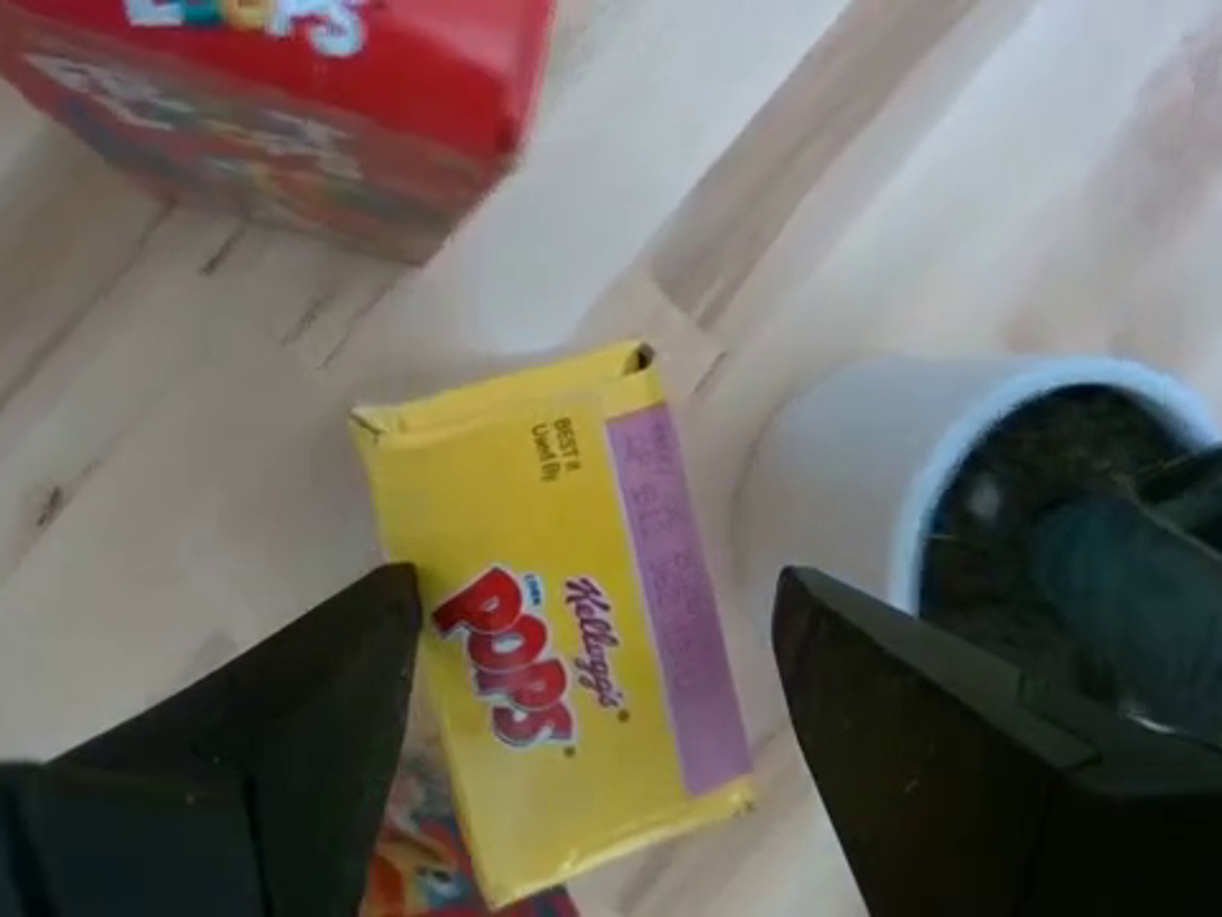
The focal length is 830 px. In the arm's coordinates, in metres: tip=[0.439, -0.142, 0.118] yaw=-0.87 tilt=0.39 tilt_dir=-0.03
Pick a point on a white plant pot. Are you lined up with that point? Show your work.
White plant pot: pixel (973, 497)
Where the gripper would land: (445, 499)
Offset right in the image ~ 0.101 m
Offset up in the image ~ 0.006 m
Image right, in the arm's axes = (cos(yaw), sin(yaw)) = (cos(-0.87), sin(-0.87)) = (0.645, -0.764)
Image up, in the arm's axes = (-sin(yaw), cos(yaw)) = (0.764, 0.645)
Move = offset right * image right + offset up * image up = 0.101 * (0.645, -0.764) + 0.006 * (0.764, 0.645) = (0.070, -0.073) m
Goal = tip + move = (0.439, -0.142) + (0.070, -0.073) = (0.509, -0.215) m
Distance to move = sqrt(0.070**2 + (-0.073)**2) = 0.101 m
Lined up (within 0.02 m)? 0.101 >= 0.02, so no
